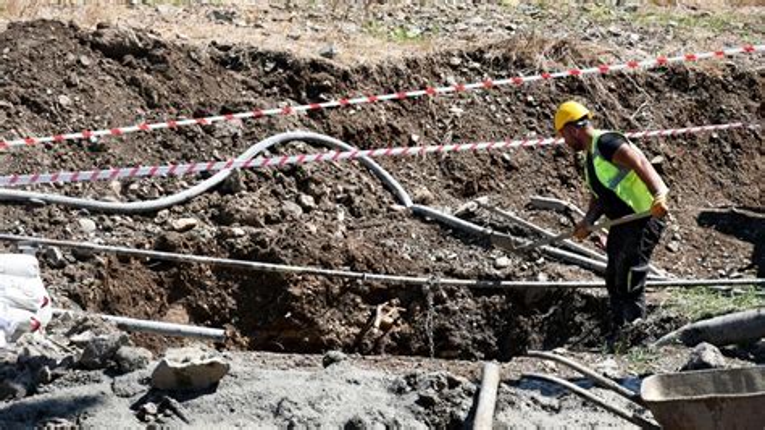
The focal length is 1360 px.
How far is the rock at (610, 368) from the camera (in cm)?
881.2
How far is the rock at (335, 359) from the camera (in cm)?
826.6
